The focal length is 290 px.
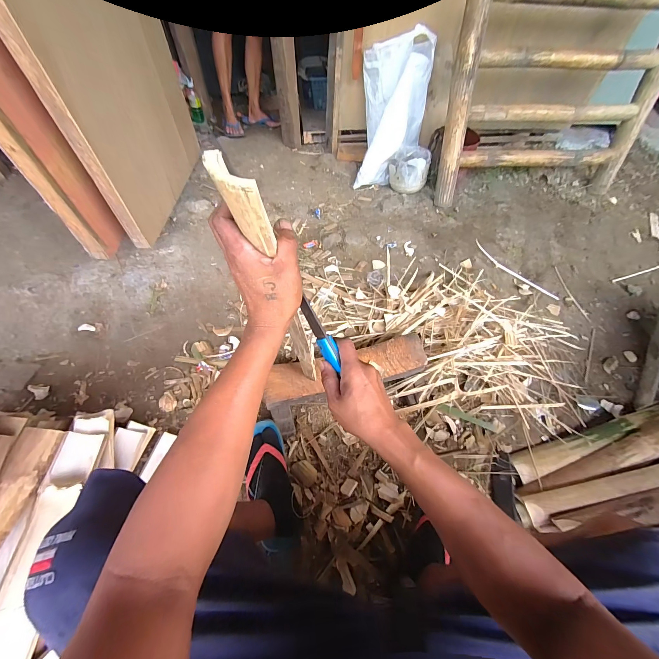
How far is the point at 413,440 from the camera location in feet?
1.131

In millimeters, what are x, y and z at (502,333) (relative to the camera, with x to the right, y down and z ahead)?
(508, 11, 854)

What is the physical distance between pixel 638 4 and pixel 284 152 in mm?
1432

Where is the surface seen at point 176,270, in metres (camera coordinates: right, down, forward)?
(-0.552, -0.213, 1.042)

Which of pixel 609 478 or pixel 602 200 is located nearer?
pixel 609 478

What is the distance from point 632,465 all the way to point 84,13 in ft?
5.968

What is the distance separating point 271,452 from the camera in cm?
68.2

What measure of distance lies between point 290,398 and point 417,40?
4.652ft

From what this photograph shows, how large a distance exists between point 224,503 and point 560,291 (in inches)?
54.93

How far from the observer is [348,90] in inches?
51.60

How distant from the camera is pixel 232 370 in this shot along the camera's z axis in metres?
0.289

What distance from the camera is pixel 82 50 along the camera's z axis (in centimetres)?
73.8

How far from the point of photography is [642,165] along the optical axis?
5.598 feet

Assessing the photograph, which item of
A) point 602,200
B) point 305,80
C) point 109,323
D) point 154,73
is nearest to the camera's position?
point 109,323

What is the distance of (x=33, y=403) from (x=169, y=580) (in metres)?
0.843

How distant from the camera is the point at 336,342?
37.4cm

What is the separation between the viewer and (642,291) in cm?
120.0

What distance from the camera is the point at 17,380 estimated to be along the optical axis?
78.1 centimetres

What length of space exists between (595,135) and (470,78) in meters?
1.283

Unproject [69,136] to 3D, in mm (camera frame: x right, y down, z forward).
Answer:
(-653, -484, 727)

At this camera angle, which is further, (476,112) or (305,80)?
(305,80)

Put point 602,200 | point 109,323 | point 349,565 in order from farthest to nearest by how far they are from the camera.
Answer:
point 602,200 → point 109,323 → point 349,565

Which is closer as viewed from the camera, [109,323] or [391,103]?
[109,323]
